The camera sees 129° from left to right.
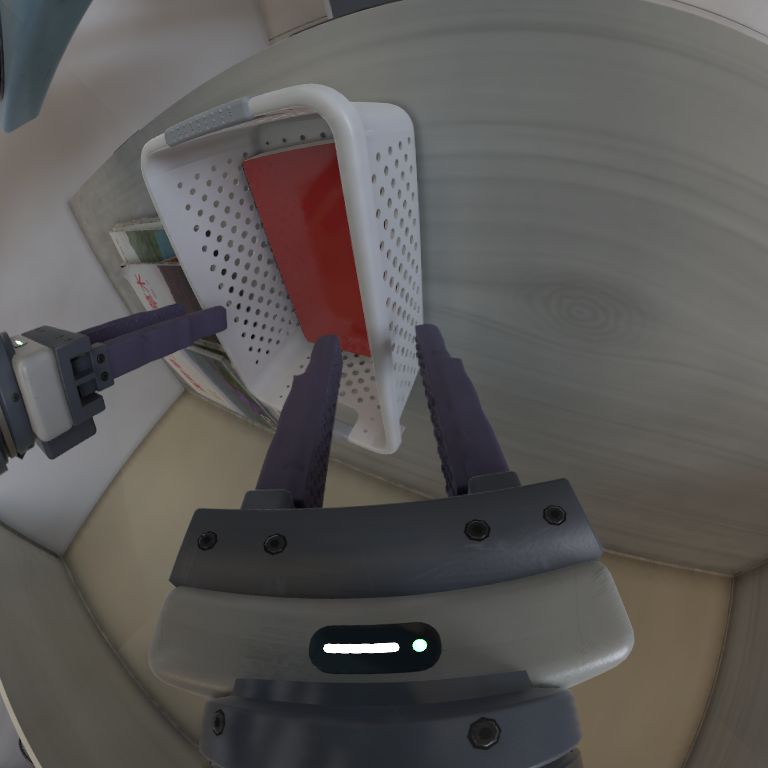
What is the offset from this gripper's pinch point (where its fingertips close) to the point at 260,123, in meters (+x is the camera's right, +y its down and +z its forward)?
(-0.082, -0.160, 0.009)

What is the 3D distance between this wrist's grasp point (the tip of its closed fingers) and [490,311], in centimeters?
10.6

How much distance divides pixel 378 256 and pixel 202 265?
0.15 m

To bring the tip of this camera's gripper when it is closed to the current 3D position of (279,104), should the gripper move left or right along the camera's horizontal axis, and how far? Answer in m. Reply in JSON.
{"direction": "left", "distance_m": 0.035}

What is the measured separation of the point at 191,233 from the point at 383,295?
15.3 centimetres

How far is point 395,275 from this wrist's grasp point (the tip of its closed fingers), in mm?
44

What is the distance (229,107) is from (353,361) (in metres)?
0.24

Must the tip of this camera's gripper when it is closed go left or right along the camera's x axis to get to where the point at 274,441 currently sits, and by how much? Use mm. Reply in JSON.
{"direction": "left", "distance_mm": 30}

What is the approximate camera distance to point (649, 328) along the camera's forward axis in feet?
0.56

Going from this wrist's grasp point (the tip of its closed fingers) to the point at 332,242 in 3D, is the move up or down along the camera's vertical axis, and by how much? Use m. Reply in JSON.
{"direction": "up", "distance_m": 0.077}

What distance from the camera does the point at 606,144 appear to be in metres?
0.11

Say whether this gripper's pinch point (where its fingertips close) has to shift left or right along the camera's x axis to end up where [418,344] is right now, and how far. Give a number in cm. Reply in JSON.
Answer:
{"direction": "right", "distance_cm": 1.8}

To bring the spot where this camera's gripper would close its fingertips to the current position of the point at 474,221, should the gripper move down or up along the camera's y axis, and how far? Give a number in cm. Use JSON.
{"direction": "up", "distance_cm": 7.9}

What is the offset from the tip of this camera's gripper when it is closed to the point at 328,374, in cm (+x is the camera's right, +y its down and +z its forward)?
(-1.9, 1.6, -3.7)

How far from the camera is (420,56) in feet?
0.39

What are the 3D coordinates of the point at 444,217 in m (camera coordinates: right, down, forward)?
(0.038, -0.104, 0.193)

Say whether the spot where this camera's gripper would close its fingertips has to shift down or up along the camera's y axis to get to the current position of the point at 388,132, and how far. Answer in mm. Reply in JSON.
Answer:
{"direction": "up", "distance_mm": 97}

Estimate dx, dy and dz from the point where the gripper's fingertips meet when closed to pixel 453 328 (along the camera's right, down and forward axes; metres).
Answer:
(0.057, -0.024, 0.092)

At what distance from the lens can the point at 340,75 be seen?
0.14m

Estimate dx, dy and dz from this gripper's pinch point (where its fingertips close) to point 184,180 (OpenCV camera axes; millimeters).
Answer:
(-129, -115, 3)
